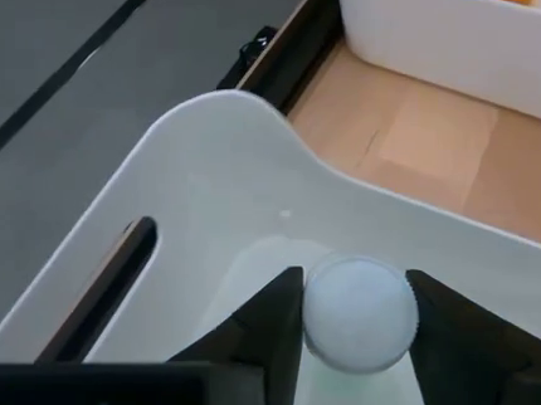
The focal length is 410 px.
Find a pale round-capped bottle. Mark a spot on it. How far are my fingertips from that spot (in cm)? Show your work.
Where the fingertips would meet: pixel (358, 290), depth ~ 11.0 cm
Pale round-capped bottle: pixel (357, 312), depth ~ 8.8 cm
Forward = object depth - fingertip depth = 8.8 - 11.0 = -2.2 cm
Right of the fingertips ~ -0.2 cm
Down from the fingertips ~ 0.1 cm
Straight-line distance = sqrt(forward**2 + right**2 + down**2) = sqrt((-2.2)**2 + (-0.2)**2 + 0.1**2) = 2.2 cm
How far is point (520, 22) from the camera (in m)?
0.166
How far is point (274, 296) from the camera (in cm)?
8.6
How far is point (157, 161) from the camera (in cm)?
11.6
